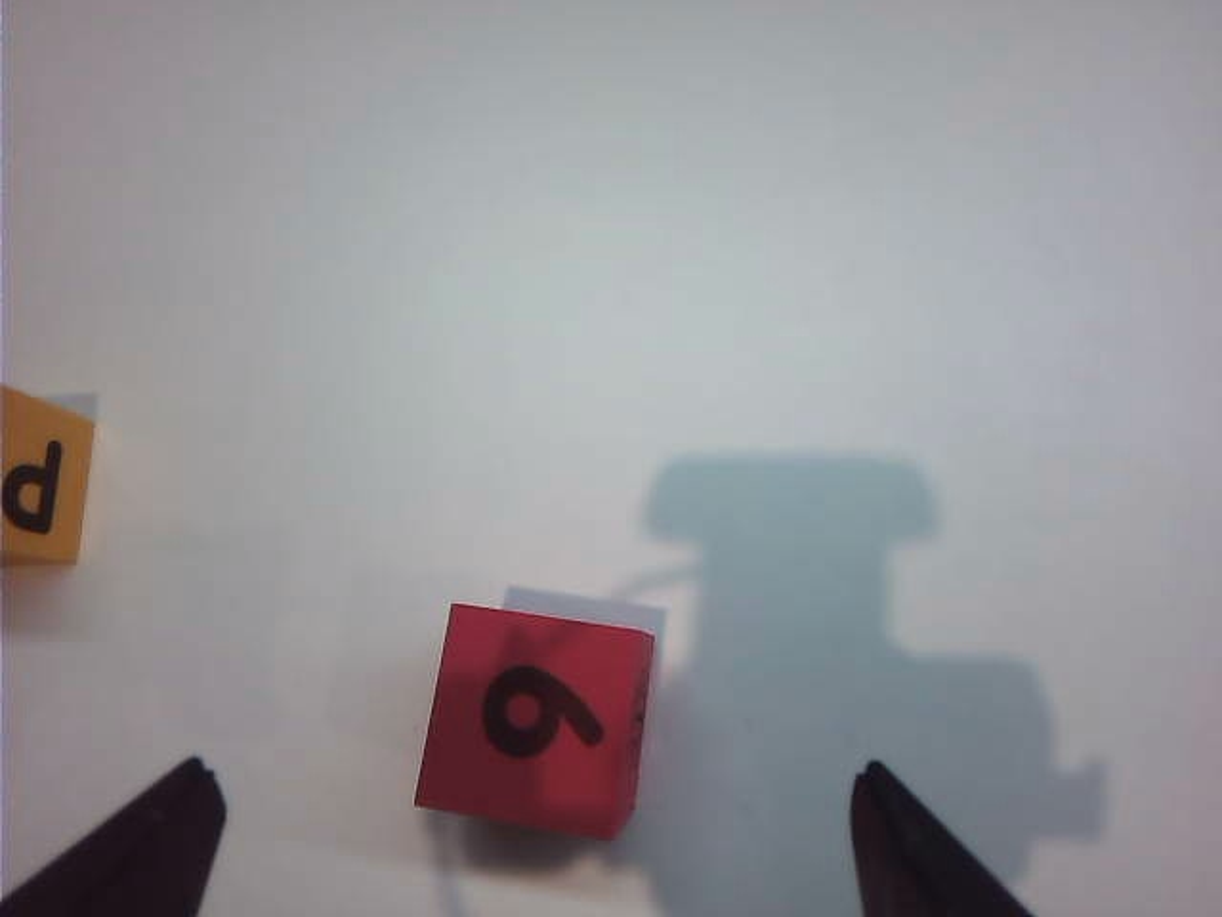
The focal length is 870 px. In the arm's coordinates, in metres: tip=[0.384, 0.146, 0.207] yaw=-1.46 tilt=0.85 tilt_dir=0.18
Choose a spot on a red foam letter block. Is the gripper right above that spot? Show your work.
Red foam letter block: at (537, 725)
Spot straight below the gripper: (632, 754)
Offset right in the picture: about -0.024 m
Offset up in the picture: about 0.007 m
Picture right, in the arm's axes = (cos(yaw), sin(yaw)) = (cos(-1.46), sin(-1.46)) = (0.111, -0.994)
Picture up, in the arm's axes = (-sin(yaw), cos(yaw)) = (0.994, 0.111)
Move = offset right * picture right + offset up * picture up = -0.024 * (0.111, -0.994) + 0.007 * (0.994, 0.111) = (0.004, 0.025) m
Target = tip + move = (0.384, 0.146) + (0.004, 0.025) = (0.388, 0.171) m
Distance to move = sqrt(0.004^2 + 0.025^2) = 0.025 m
Lined up (within 0.02 m)? 0.025 >= 0.02, so no
